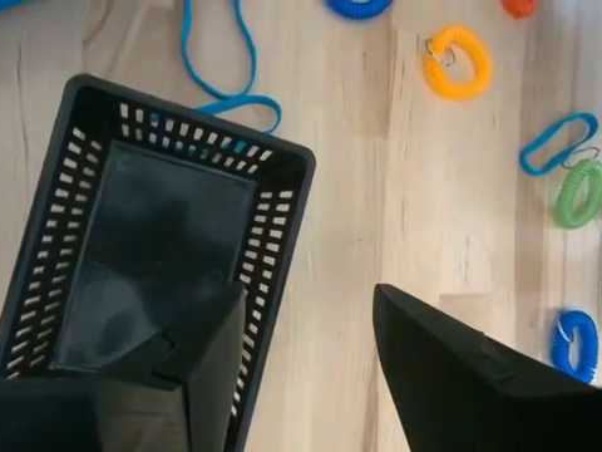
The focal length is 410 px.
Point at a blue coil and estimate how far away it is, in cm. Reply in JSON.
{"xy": [576, 320], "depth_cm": 30.8}
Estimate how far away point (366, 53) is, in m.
0.262
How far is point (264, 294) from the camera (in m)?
0.202
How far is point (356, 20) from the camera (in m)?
0.259
